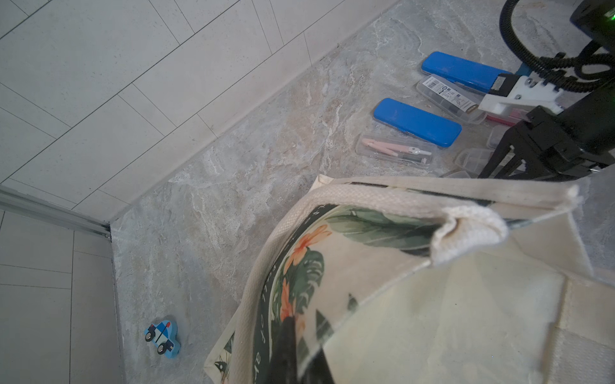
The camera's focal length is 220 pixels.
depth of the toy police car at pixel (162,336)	365 mm
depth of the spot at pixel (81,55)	372 mm
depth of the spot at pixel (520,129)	282 mm
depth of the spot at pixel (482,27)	505 mm
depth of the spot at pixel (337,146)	467 mm
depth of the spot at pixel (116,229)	533 mm
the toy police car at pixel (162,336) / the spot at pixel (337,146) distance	472 mm
